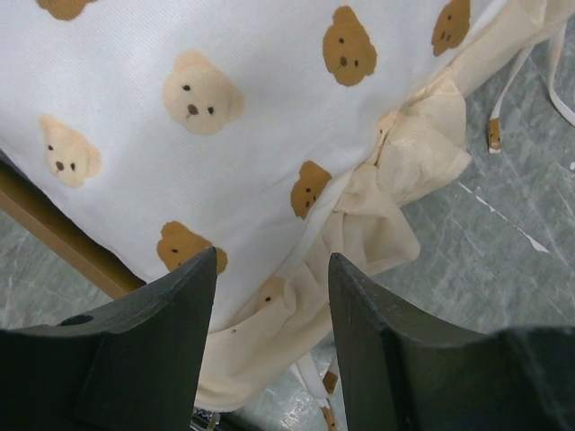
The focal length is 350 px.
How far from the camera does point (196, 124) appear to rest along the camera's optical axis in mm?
172

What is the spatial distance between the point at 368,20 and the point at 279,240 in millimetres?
130

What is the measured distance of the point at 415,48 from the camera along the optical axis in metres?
0.211

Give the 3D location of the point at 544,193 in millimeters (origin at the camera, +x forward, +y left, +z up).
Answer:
(340, -253, 24)

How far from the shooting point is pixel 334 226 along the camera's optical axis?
0.762ft

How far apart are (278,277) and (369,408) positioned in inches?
6.04

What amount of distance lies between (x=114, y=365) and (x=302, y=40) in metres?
0.167

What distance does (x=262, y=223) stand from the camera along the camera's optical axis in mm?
198

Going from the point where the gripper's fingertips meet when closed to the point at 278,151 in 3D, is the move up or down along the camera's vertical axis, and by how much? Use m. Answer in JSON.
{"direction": "up", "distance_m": 0.054}

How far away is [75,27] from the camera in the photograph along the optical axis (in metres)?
0.160

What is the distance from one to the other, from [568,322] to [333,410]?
0.237 metres

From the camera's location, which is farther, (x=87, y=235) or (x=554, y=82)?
(x=554, y=82)

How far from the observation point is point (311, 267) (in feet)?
0.759

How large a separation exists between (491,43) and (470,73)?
2.3 centimetres

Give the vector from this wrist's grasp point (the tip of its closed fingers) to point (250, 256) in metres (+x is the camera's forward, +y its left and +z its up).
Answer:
(0.050, 0.014, -0.004)

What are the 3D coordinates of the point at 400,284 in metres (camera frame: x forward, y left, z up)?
(0.333, -0.108, -0.063)

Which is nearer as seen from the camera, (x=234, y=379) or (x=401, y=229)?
(x=234, y=379)

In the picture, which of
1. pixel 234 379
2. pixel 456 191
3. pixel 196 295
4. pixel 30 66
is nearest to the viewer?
pixel 196 295

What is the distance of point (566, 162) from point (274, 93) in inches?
12.84

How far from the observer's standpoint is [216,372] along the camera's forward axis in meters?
0.197

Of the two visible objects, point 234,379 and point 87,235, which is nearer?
point 234,379

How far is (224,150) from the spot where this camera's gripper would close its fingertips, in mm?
66

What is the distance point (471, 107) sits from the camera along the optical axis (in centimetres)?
34.8

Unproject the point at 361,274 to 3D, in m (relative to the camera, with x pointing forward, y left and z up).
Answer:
(0.115, -0.025, -0.018)

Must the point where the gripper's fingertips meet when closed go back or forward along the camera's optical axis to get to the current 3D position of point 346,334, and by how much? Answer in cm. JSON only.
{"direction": "back", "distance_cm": 4.4}

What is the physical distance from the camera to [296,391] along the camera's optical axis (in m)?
0.324

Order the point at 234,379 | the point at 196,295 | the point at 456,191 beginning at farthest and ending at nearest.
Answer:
1. the point at 456,191
2. the point at 234,379
3. the point at 196,295
